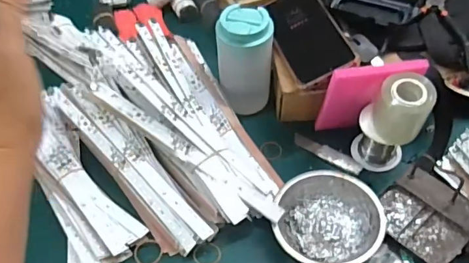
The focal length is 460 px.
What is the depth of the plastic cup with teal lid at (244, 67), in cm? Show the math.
Opposite edges: (244, 6), (244, 116)
True span ~ 14.8 cm
Span in the image = 116 - 6 = 110 px
Distance from the camera = focal length * true span / span in the image = 460 * 14.8 / 110 = 61.9 cm
